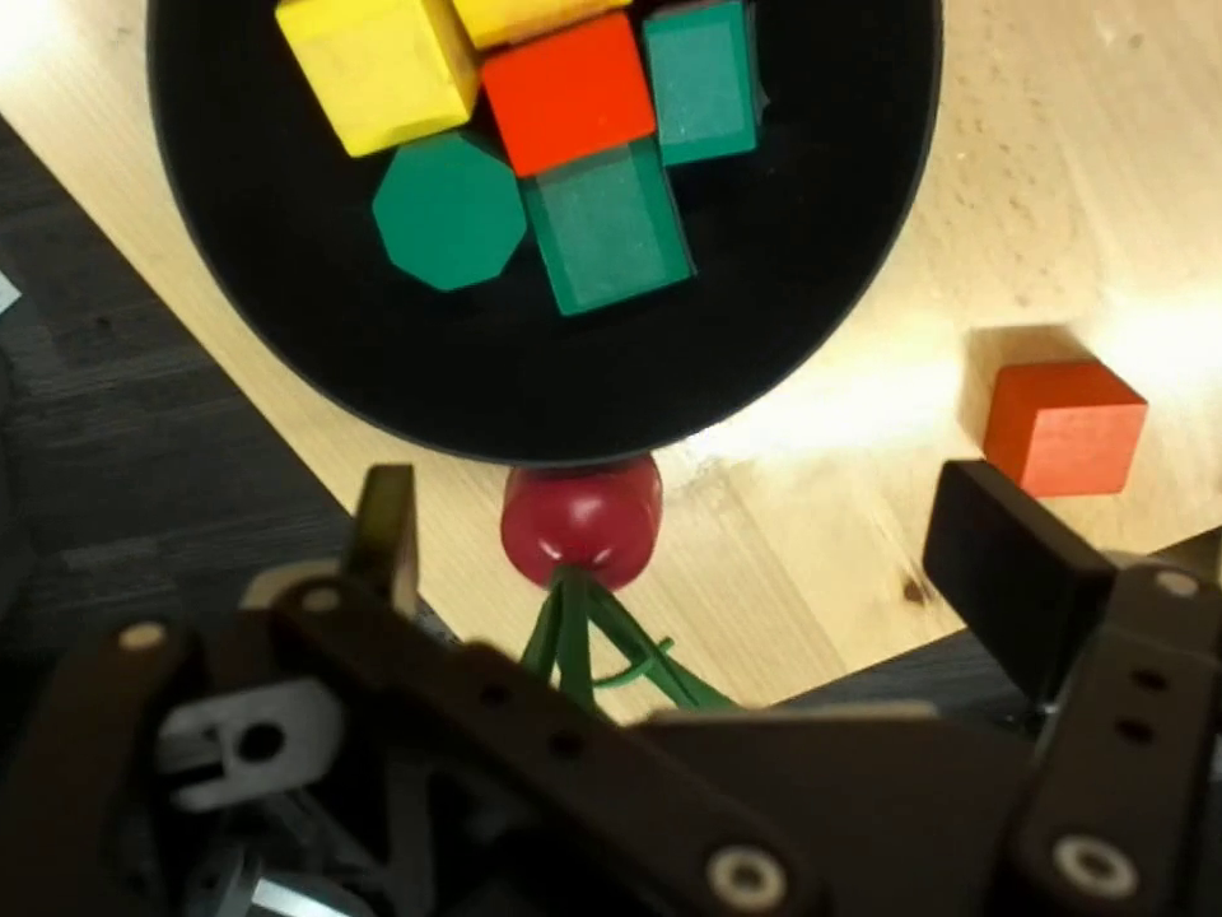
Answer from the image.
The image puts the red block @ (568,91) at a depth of 22 centimetres.
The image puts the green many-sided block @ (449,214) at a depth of 23 centimetres.
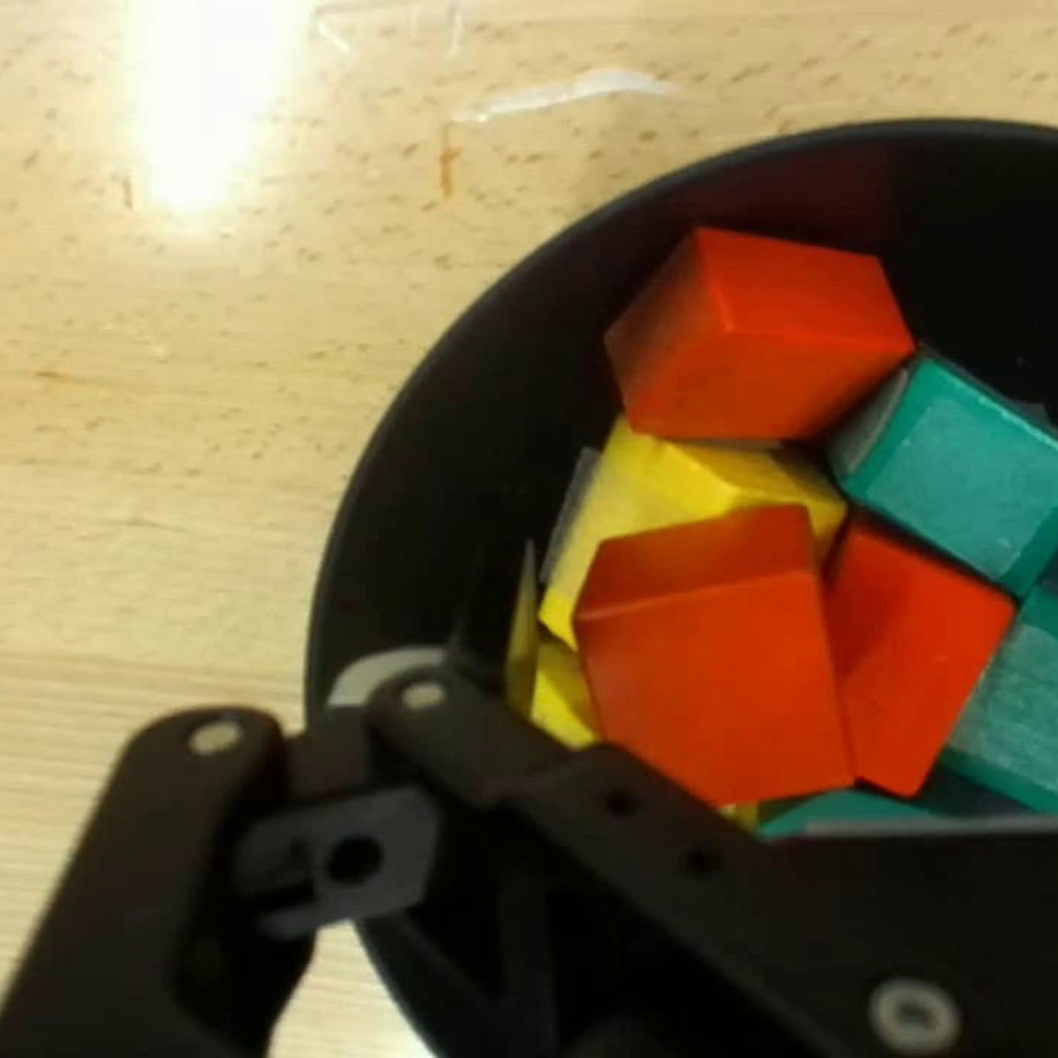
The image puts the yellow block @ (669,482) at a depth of 16 centimetres.
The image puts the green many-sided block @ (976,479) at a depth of 16 centimetres.
